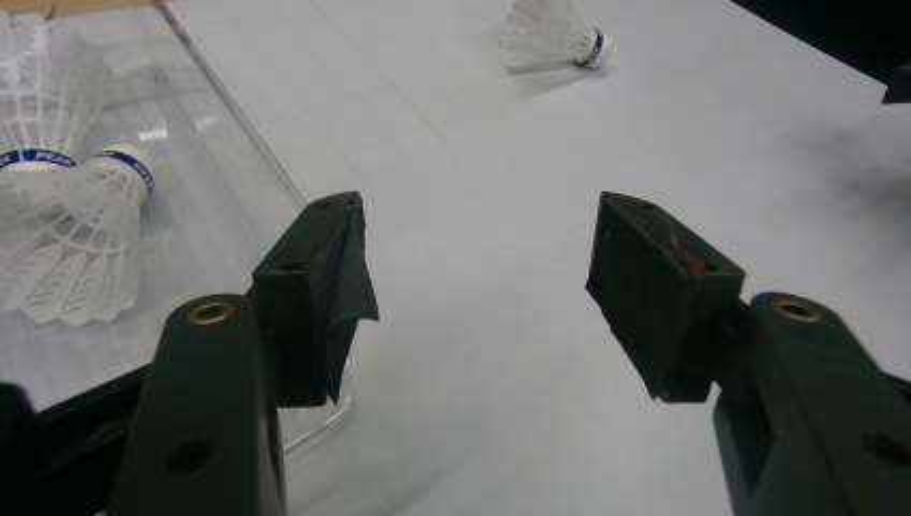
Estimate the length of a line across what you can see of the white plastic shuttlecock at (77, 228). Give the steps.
True size ≈ 6.4 cm
Edges: (77, 166), (77, 325)
Size in the image = 325 − 166 = 159 px
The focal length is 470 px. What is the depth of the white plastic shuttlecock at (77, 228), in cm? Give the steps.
Depth = focal length × true size ÷ size in the image = 470 × 6.4 ÷ 159 = 18.9 cm
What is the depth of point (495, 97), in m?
0.321
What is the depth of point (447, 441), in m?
0.180
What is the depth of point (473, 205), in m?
0.257
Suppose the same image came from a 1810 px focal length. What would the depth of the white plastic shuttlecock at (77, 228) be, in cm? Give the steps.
Depth = focal length × true size ÷ size in the image = 1810 × 6.4 ÷ 159 = 72.9 cm
